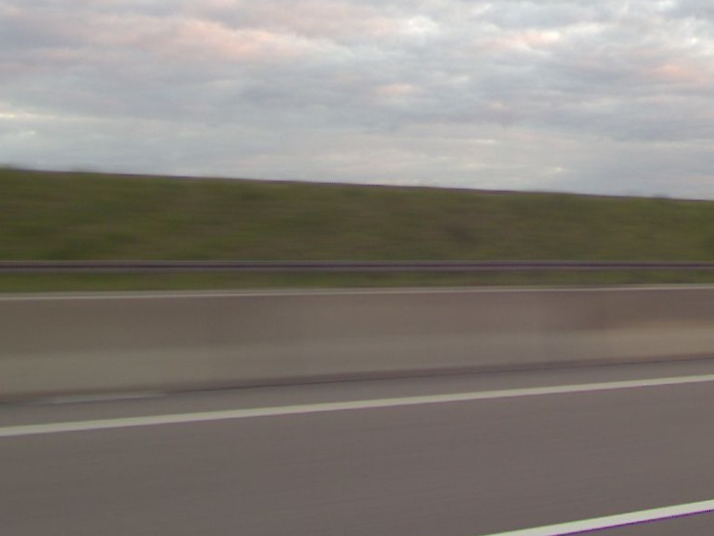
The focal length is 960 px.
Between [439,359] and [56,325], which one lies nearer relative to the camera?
[56,325]

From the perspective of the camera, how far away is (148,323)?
9.06 metres

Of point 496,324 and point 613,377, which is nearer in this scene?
point 613,377

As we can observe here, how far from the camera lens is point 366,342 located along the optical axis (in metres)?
9.67

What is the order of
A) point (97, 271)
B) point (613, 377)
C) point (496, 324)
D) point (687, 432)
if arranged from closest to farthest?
point (687, 432) → point (613, 377) → point (496, 324) → point (97, 271)

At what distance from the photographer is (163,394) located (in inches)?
348

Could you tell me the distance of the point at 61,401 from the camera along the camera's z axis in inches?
336

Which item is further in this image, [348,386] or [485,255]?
[485,255]

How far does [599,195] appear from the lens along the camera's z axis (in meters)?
41.2

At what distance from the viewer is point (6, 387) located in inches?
336

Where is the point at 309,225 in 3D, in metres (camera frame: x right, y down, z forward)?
(-1.55, -1.43, 34.07)

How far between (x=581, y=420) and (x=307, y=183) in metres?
29.6

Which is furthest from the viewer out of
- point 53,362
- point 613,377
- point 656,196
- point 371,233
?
point 656,196

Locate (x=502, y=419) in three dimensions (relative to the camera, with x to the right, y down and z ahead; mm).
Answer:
(1147, 1146, 7515)

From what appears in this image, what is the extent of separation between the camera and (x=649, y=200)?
1614 inches

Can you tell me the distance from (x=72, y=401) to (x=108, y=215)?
24.5 metres

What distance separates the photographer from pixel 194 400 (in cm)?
854

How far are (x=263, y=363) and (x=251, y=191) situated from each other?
25.9m

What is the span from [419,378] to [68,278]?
21682 millimetres

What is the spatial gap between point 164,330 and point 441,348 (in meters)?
2.68

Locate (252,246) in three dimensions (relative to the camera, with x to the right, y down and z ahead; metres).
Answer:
(-3.26, -0.71, 32.38)

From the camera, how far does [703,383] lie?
9043 mm

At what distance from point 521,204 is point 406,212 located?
5167mm
